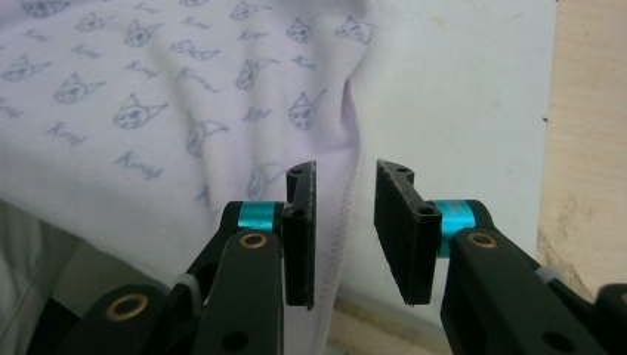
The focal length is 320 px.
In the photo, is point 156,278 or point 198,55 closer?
point 156,278

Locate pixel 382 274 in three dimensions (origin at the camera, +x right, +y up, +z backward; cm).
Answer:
(2.7, -3.8, -12.5)

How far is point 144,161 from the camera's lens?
0.158 metres

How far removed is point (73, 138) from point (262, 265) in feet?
0.551

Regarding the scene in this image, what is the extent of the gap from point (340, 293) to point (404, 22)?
186 millimetres

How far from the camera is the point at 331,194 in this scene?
132 millimetres

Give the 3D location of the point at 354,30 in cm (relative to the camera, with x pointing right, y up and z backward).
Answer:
(2.6, 9.1, -19.6)

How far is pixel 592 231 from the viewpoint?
135mm

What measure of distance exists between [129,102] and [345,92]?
0.410 ft

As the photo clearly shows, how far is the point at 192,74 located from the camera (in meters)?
0.191

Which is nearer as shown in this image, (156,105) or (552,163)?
(552,163)

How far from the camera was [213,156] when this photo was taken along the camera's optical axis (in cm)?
14.9

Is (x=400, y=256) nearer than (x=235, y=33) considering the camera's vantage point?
Yes

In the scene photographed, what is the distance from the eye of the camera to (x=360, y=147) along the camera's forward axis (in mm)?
147

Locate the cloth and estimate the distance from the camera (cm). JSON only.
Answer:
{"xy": [185, 89], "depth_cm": 18.4}

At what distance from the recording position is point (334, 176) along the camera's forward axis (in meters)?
0.138

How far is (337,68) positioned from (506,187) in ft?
0.348

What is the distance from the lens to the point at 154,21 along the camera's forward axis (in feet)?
0.763
